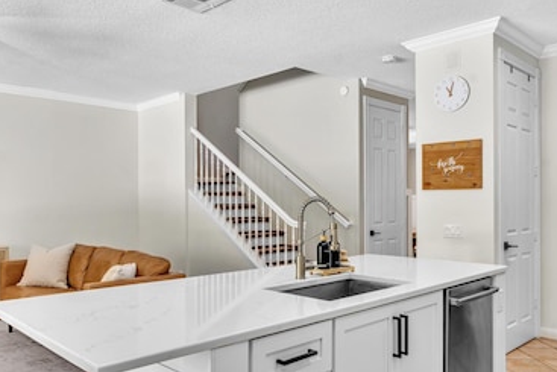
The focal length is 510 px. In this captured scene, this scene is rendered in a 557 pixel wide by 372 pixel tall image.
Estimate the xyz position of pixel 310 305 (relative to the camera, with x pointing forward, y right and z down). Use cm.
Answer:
(183, 11, 43)

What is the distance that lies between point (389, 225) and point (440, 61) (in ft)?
8.27

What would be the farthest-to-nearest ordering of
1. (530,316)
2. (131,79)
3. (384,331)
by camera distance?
(131,79)
(530,316)
(384,331)

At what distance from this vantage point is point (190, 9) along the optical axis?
3.56 metres

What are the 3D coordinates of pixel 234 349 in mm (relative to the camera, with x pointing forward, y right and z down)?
(1435, -128, 472)

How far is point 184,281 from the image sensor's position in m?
2.33

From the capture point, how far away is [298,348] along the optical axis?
1644 millimetres

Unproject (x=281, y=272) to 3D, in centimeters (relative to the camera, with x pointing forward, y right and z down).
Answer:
(267, 1, 46)

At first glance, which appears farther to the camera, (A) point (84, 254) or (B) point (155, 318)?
(A) point (84, 254)

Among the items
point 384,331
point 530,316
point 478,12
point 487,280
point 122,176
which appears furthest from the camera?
point 122,176

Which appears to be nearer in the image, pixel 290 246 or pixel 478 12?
pixel 478 12

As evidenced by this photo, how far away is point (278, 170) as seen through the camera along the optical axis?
6715 mm

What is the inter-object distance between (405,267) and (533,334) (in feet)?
7.77

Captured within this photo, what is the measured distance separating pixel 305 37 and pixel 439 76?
1.12 meters

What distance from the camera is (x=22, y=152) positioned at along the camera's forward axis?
5.88 m

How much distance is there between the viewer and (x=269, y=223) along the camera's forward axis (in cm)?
615

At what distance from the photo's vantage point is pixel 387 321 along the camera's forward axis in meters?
2.06

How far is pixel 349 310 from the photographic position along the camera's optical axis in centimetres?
183

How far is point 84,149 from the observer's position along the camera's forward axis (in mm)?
6447

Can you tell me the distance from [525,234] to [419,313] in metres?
2.56

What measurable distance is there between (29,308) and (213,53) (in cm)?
336

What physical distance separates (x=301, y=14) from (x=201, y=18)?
0.73 meters

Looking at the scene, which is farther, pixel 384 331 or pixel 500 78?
pixel 500 78
